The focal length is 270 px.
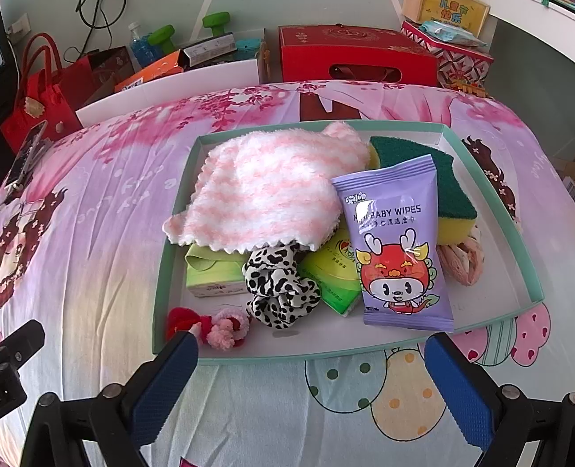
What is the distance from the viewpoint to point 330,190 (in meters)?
0.160

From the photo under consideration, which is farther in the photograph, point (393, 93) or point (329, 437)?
point (393, 93)

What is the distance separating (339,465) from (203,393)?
102mm

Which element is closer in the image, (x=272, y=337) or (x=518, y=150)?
(x=272, y=337)

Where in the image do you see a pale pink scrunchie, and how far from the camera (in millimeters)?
(462, 264), 161 millimeters

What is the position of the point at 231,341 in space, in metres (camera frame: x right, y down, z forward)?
(-0.034, 0.064, 0.153)

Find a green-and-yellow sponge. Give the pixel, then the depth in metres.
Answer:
(443, 189), 0.159 metres

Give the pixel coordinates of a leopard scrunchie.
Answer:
(280,291)

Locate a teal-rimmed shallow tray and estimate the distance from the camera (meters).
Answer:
(169,251), 0.201 meters

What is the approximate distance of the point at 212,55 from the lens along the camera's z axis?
1.469 ft

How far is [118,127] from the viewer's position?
0.383m

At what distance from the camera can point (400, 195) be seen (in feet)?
0.436

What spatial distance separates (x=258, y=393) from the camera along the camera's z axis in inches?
6.16

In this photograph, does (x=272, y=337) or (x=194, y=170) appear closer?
(x=272, y=337)

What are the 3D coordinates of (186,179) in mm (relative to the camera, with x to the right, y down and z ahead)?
(-96, -52, 245)

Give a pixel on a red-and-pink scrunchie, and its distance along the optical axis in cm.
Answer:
(211, 324), 16.7 cm

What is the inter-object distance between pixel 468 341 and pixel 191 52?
56.2cm

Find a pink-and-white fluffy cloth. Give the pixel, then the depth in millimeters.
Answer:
(269, 189), 186 millimeters

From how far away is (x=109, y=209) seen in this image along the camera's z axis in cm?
26.8

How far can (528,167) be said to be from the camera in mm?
263

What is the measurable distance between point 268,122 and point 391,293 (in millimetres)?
274

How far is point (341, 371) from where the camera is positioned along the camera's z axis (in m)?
0.161
